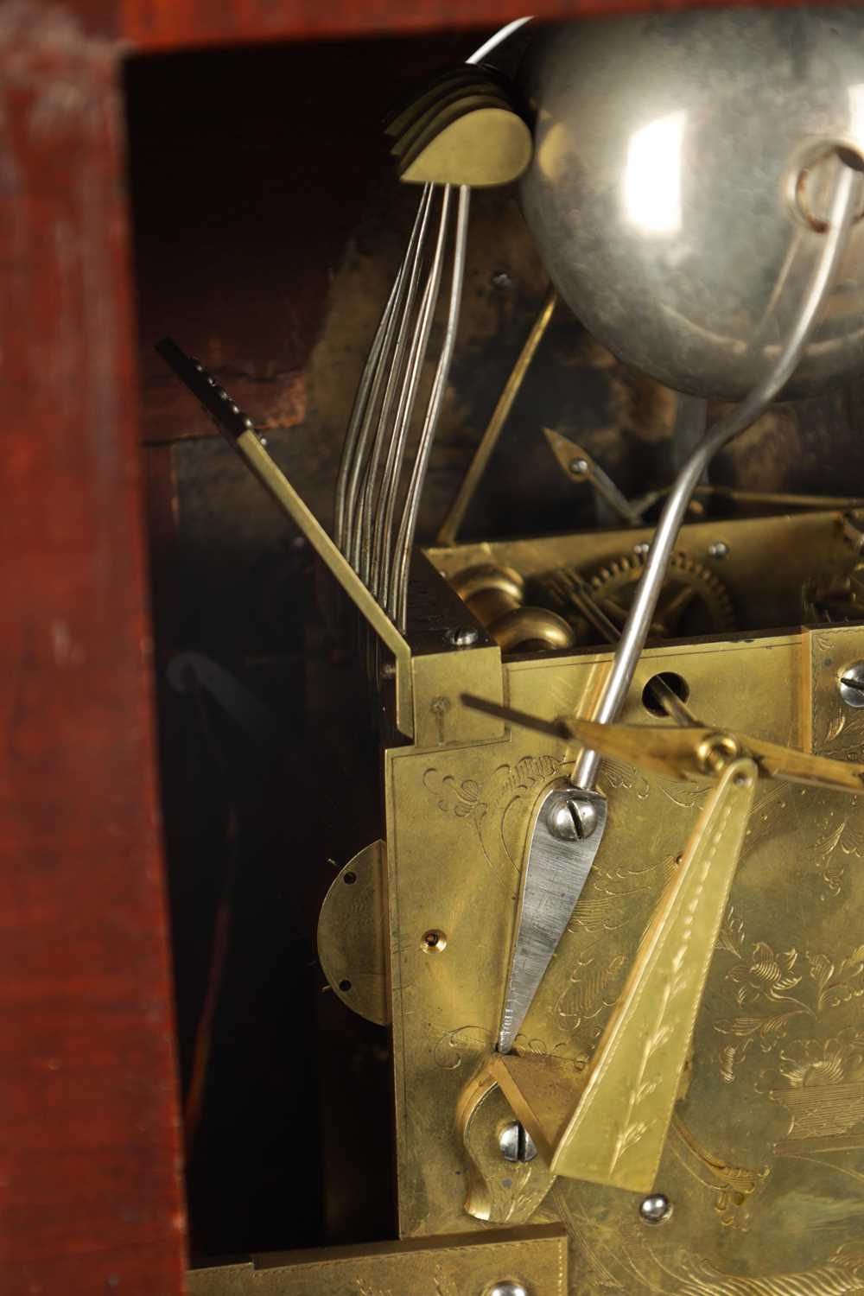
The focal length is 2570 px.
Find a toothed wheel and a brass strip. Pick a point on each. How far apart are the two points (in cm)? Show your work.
Toothed wheel: at (617, 595), depth ≈ 46.7 cm
Brass strip: at (333, 565), depth ≈ 40.0 cm
Difference across the image ≈ 4.9 cm
Depth difference = 46.7 - 40.0 = 6.7 cm
Distance = sqrt(difference across the image^2 + depth difference^2) = sqrt(4.9^2 + 6.7^2) = 8.3 cm
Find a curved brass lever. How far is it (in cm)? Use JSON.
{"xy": [640, 1020], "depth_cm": 38.7}
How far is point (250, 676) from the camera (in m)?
0.53
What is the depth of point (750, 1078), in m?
0.43
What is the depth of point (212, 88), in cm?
48.2
